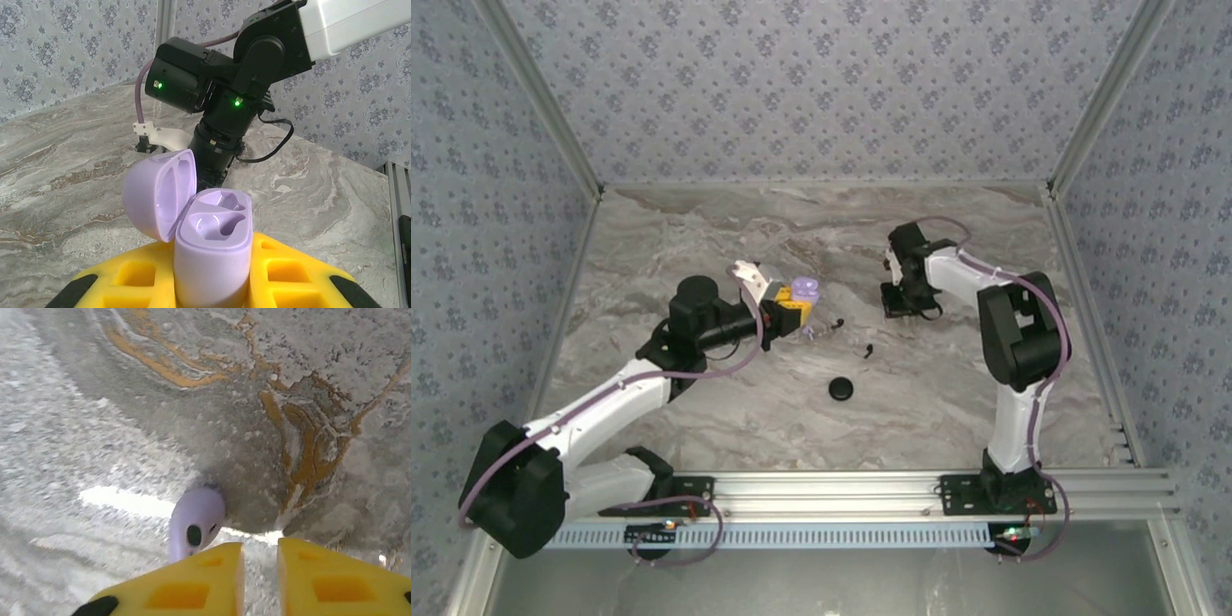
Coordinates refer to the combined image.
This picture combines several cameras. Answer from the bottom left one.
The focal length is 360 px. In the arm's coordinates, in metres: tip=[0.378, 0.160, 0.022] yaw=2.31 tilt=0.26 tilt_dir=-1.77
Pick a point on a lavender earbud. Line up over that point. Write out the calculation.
Lavender earbud: pixel (196, 523)
Spot straight below the gripper: (265, 536)
Error right in the picture: about -0.015 m
Error up in the picture: about 0.012 m
Picture right, in the arm's axes = (cos(yaw), sin(yaw)) = (cos(2.31), sin(2.31)) = (-0.674, 0.739)
Picture up, in the arm's axes = (-sin(yaw), cos(yaw)) = (-0.739, -0.674)
Move = error right * picture right + error up * picture up = -0.015 * (-0.674, 0.739) + 0.012 * (-0.739, -0.674) = (0.001, -0.019) m
Goal = tip + move = (0.378, 0.160) + (0.001, -0.019) = (0.379, 0.141) m
Length of the move = sqrt(0.001^2 + (-0.019)^2) = 0.019 m
Lined up to begin with (within 0.02 m)? 0.019 < 0.02, so yes
